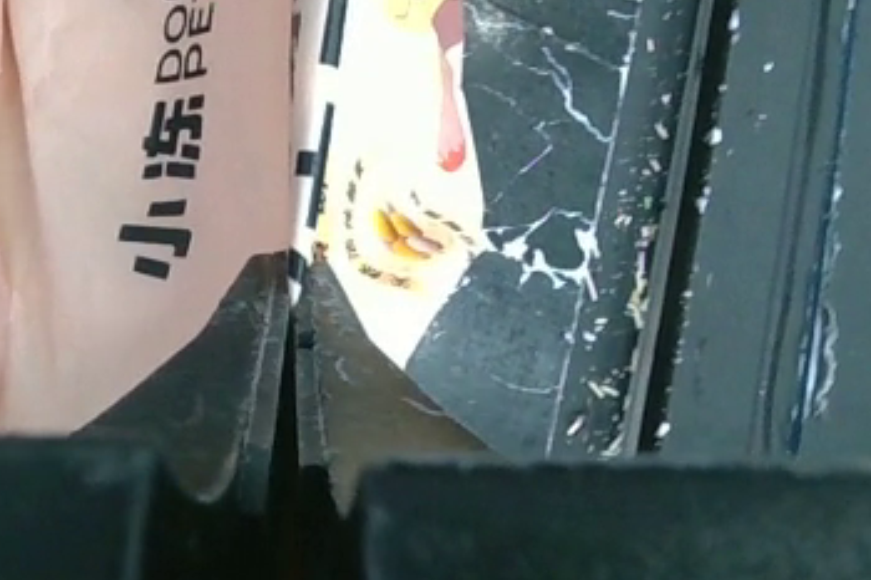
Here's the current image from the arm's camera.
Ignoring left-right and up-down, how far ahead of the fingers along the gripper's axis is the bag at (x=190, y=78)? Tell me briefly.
About 1.6 inches along the axis.

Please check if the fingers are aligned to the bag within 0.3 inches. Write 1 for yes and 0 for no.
0

